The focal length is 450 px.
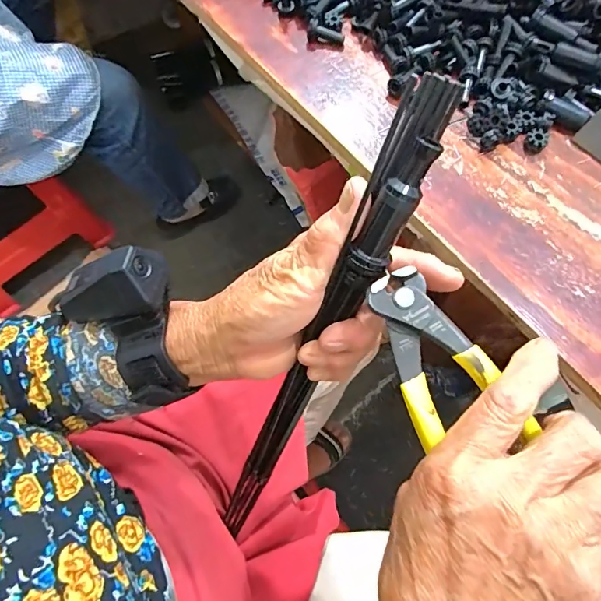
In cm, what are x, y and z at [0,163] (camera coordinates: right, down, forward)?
(-54.0, -24.7, 81.1)

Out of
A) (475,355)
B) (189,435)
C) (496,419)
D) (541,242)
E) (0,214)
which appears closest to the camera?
(496,419)

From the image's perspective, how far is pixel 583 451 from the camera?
18.6 centimetres

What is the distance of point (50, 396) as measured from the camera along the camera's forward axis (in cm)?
27.6

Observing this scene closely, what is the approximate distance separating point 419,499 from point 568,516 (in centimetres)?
5.7

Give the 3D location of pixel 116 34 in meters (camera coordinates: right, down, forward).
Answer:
(-0.625, -0.902, 1.533)

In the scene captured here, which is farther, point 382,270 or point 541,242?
point 541,242

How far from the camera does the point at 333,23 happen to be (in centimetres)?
47.0

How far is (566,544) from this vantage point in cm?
17.2

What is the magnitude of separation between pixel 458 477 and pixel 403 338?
0.069 m

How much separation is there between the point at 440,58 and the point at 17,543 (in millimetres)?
501

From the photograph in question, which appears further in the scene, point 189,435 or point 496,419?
point 189,435

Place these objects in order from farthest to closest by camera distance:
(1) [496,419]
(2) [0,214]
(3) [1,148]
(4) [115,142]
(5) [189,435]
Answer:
(2) [0,214]
(4) [115,142]
(3) [1,148]
(5) [189,435]
(1) [496,419]

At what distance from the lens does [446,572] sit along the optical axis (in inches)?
7.12

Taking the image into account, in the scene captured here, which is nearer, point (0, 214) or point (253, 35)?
point (253, 35)

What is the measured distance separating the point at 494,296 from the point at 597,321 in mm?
76

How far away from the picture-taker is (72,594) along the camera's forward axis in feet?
0.698

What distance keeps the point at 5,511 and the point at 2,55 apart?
0.795 meters

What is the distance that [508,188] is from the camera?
0.392 meters

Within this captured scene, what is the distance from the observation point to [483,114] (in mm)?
405

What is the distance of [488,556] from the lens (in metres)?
0.176

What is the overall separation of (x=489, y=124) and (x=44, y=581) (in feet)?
1.478

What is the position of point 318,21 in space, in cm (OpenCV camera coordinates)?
(1.8, -28.4, 45.9)
